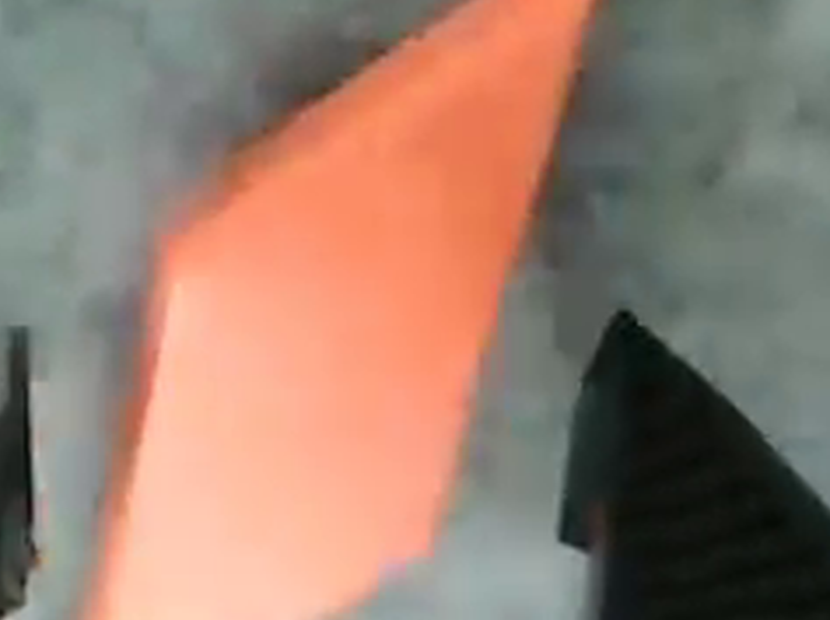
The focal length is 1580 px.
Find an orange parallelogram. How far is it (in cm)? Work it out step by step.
Pixel: (327, 338)
Endpoints: (145, 295), (473, 394)
Apparent size = sqrt((473 - 145)**2 + (394 - 295)**2) = 343 px
True size ~ 2.5 cm
Distance = focal length * true size / apparent size = 1580 * 2.5 / 343 = 11.5 cm
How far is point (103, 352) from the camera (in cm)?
12.2
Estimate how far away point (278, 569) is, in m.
0.121
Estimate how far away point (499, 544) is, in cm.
13.1
